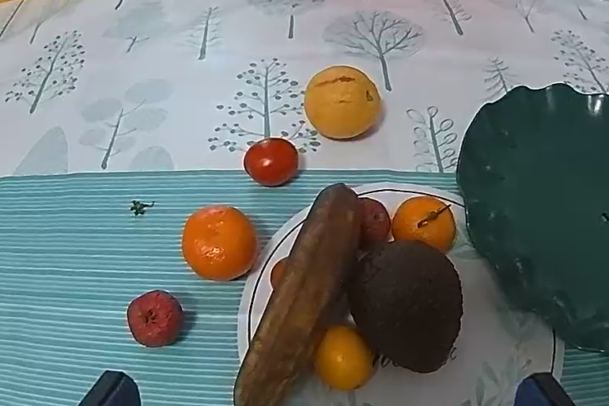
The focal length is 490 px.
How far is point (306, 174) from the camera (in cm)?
34.4
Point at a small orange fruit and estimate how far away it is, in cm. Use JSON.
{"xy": [341, 356], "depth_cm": 24.9}
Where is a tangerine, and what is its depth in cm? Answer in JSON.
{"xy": [425, 223], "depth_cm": 28.3}
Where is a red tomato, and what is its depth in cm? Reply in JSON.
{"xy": [270, 161], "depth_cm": 32.0}
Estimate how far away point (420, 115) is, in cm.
37.8
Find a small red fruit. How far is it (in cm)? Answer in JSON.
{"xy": [155, 317], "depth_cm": 26.0}
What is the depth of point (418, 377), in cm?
27.1
